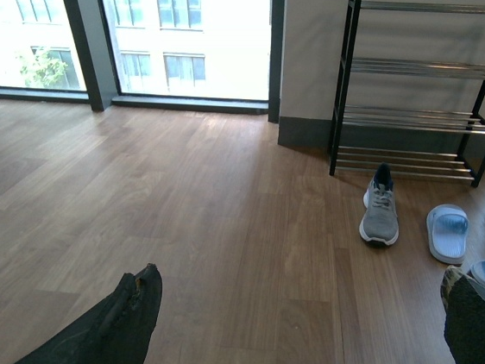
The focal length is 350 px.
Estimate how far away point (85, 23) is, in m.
1.584
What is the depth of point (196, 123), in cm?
157.1
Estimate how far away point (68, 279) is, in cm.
77.1
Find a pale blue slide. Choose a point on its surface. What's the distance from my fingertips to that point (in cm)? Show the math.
Where the fingertips would meet: pixel (297, 276), depth: about 10.2 cm
Pale blue slide: pixel (448, 233), depth: about 86.0 cm
Ahead = object depth - fingertip depth = 86.0 - 10.2 = 75.8 cm
Right of the fingertips: about 44.5 cm
Down from the fingertips: about 5.2 cm
Total distance = sqrt(ahead^2 + right^2 + down^2) = sqrt(75.8^2 + 44.5^2 + 5.2^2) = 88.1 cm
